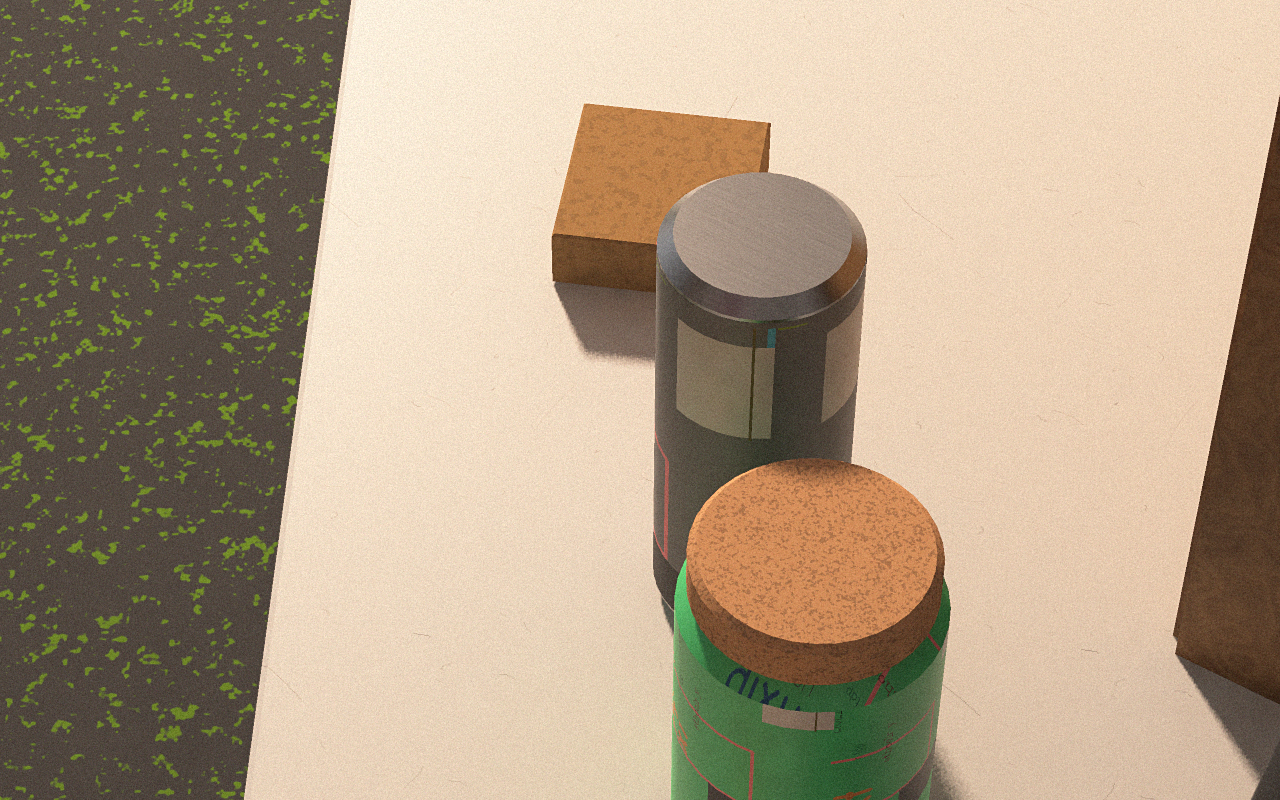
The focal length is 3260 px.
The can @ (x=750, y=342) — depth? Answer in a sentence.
The distance from the camera to the can @ (x=750, y=342) is 80.8 cm.
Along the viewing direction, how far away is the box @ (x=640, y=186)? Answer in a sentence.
The box @ (x=640, y=186) has a depth from the camera of 99.3 cm.
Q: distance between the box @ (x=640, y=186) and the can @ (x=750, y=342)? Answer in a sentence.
The can @ (x=750, y=342) lies at a distance from the box @ (x=640, y=186) of about 19.4 cm.
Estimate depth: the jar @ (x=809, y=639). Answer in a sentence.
The distance from the camera to the jar @ (x=809, y=639) is 75.7 cm.
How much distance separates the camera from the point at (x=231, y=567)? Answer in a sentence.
The distance from the camera to the point at (x=231, y=567) is 185.4 cm.
